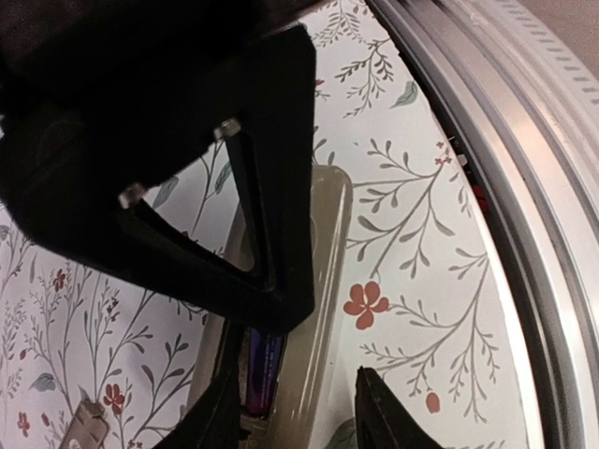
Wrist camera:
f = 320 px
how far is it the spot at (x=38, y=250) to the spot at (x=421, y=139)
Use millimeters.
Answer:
About 262mm apart.
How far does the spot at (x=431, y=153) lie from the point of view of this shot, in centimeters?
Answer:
The spot at (x=431, y=153) sits about 14.8cm away.
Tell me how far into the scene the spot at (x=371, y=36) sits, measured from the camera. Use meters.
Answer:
It's 0.199m away.
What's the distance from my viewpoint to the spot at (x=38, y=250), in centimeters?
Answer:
Maybe 18.1cm.
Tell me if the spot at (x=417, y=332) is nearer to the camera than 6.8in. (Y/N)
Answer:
Y
